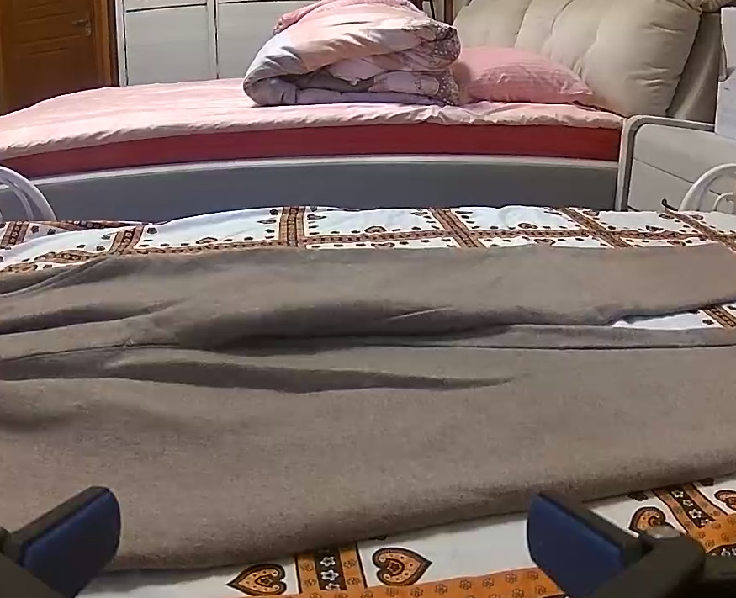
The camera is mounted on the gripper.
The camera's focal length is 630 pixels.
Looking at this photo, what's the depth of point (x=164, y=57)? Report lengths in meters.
3.67 meters.
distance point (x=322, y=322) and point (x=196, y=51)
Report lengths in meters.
~3.77 meters
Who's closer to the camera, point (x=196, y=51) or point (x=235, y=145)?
It looks like point (x=235, y=145) is nearer.
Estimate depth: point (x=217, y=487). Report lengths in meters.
Approximately 0.30 meters.
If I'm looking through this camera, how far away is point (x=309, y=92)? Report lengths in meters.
It's 1.49 meters away.
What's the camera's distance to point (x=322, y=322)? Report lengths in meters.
Looks like 0.45 meters.
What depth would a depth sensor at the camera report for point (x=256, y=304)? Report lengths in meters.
0.46 meters.
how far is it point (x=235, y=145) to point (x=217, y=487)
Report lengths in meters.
Roughly 1.14 meters.
